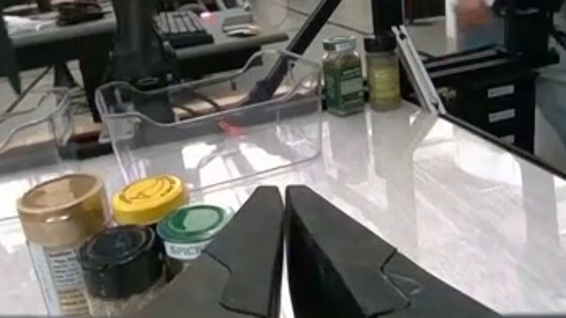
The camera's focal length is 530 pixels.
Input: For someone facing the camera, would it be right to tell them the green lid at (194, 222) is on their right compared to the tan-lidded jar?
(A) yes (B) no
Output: (B) no
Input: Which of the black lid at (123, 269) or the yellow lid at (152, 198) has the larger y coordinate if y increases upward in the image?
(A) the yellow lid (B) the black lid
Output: (A) the yellow lid
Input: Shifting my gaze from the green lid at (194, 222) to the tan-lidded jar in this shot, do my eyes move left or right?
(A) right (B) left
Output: (B) left
